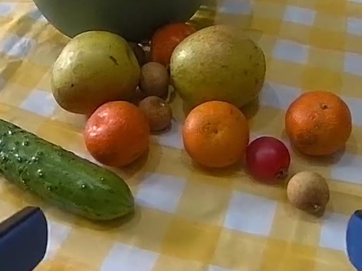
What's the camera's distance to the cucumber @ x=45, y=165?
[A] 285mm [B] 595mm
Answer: [A] 285mm
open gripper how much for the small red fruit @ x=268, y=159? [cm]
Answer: 3.1cm
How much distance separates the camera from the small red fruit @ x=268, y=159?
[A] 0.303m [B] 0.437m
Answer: [A] 0.303m
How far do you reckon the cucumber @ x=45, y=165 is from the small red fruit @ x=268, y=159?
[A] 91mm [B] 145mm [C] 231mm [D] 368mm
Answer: [B] 145mm
